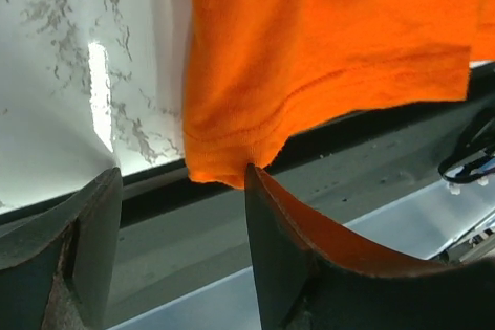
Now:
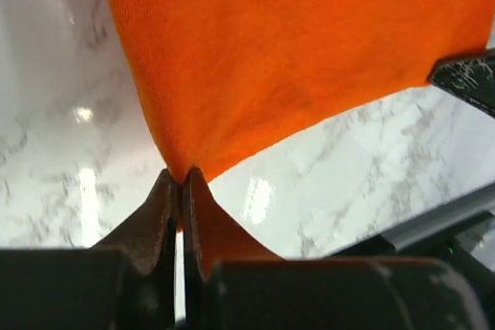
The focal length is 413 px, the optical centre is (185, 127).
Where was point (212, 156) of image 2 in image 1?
moved
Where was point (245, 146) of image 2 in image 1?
moved
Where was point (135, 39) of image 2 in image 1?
moved
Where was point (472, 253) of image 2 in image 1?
out of view
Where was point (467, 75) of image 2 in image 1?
moved
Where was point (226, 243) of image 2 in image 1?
on the gripper
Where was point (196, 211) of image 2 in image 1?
on the gripper
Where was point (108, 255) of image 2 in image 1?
on the gripper
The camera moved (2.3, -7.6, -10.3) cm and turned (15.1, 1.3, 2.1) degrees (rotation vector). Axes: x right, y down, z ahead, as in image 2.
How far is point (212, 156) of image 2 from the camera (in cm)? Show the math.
Match in image 1: it moved, so can't triangulate
Estimated depth ≈ 16.1 cm
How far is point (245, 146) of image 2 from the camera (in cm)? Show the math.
Match in image 1: it moved, so can't triangulate
Estimated depth ≈ 17.6 cm
